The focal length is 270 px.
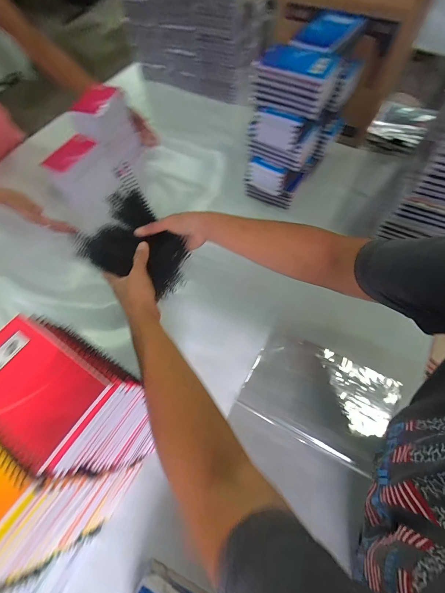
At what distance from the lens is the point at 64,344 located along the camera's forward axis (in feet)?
0.847

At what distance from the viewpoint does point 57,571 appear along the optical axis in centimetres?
35.1

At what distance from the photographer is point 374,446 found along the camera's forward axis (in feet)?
1.422

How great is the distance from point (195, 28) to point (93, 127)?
459mm

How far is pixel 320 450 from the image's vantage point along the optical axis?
441mm

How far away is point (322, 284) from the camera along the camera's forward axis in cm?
39.1

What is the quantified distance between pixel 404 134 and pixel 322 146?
10.93 inches

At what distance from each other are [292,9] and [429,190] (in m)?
0.550

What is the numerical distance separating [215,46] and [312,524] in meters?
1.161

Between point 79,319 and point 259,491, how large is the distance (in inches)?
20.50

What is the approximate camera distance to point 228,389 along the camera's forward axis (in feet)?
1.656

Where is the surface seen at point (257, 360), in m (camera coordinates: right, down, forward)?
(0.068, 0.126, 0.519)

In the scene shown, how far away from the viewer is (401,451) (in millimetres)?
254

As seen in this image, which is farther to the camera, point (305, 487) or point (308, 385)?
point (308, 385)

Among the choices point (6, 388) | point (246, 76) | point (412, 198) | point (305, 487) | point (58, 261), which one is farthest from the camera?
point (246, 76)

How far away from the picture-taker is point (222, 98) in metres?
0.930

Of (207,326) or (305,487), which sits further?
(207,326)

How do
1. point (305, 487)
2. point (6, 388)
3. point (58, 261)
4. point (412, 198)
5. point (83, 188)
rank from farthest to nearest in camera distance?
point (83, 188), point (58, 261), point (412, 198), point (305, 487), point (6, 388)

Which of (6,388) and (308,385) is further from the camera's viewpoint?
(308,385)

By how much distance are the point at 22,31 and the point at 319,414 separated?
45.05 inches

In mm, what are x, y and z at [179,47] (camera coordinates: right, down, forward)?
(-136, -785, 863)

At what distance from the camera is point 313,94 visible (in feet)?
1.546

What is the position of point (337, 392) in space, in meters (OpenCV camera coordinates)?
(0.213, 0.180, 0.495)
